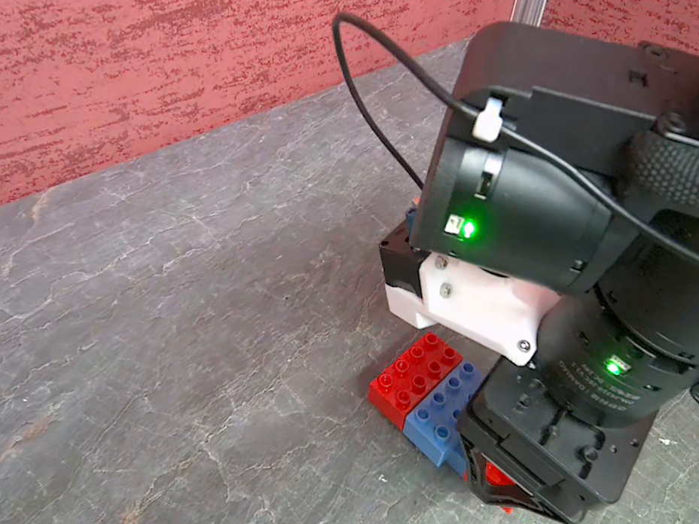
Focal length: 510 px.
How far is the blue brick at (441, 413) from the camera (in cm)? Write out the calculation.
Real span: about 5.5 cm
Edges: (432, 461), (450, 373)
Span in the image = sqrt((450 - 432)^2 + (461 - 373)^2) = 90 px
Depth = focal length * real span / span in the image = 510 * 5.5 / 90 = 31.2 cm
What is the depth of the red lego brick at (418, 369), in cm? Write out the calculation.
Real span: about 6.6 cm
Edges: (382, 411), (443, 341)
Span in the image = sqrt((443 - 382)^2 + (411 - 341)^2) = 93 px
Depth = focal length * real span / span in the image = 510 * 6.6 / 93 = 36.2 cm
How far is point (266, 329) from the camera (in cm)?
41.5
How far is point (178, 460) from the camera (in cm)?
34.2
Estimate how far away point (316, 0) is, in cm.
58.0
